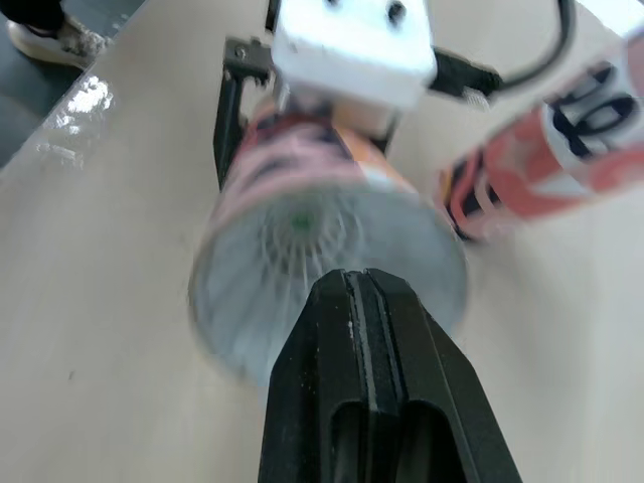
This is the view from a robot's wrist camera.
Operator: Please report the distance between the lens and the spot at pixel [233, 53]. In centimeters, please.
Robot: 17.6 cm
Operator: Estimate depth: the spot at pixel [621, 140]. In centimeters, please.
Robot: 16.9 cm
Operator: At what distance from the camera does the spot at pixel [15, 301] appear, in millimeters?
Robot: 169 mm
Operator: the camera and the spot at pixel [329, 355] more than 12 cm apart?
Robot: nope
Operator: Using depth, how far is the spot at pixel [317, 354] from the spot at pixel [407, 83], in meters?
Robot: 0.082 m
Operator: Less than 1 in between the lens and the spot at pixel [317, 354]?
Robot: nope
